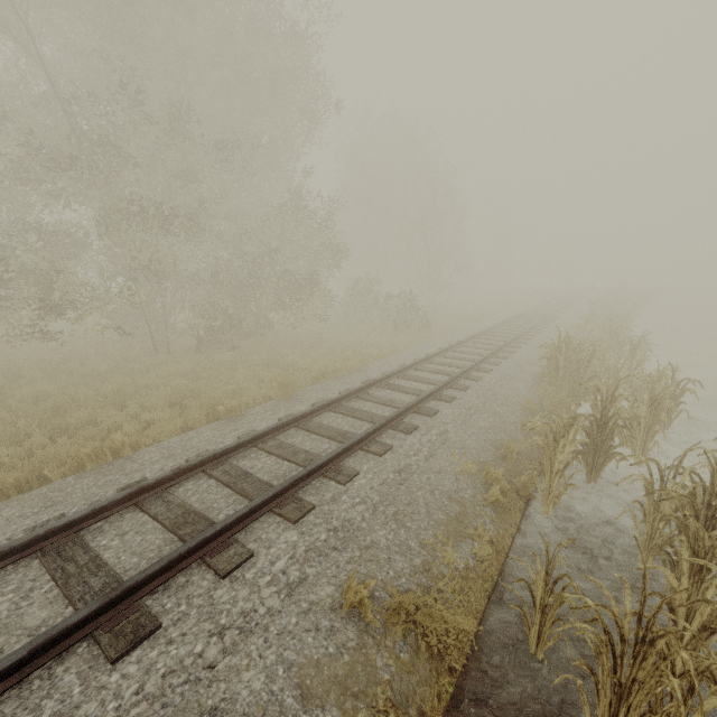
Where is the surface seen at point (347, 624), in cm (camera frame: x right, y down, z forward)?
(-10, 249, 335)

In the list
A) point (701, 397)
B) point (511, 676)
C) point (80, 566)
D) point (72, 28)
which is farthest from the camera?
point (72, 28)

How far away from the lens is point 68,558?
383 cm

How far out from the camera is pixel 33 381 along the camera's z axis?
38.1 feet

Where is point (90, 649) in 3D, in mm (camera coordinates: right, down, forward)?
(-2228, 2414, 2977)

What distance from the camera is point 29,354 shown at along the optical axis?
14.7 m

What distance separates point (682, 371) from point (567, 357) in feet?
27.1

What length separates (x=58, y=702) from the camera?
2.61m

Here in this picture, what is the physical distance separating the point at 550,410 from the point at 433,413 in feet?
10.8

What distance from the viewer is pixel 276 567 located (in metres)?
3.82

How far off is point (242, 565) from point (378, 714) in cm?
180

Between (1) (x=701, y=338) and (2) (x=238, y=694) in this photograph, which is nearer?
(2) (x=238, y=694)

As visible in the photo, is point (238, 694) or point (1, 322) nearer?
point (238, 694)

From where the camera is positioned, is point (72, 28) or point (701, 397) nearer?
point (701, 397)

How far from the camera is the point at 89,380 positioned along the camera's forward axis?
10852 millimetres

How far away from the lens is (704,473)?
7.00 metres

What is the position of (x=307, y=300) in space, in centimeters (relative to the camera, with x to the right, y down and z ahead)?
(-226, -256, 1589)

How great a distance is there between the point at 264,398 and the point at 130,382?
461 cm

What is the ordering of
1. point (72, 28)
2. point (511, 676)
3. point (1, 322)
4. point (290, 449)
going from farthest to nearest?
1. point (72, 28)
2. point (1, 322)
3. point (290, 449)
4. point (511, 676)

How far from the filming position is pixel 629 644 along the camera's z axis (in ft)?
9.33

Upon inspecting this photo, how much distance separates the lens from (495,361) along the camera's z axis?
1176 centimetres

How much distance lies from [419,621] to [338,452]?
2.72m
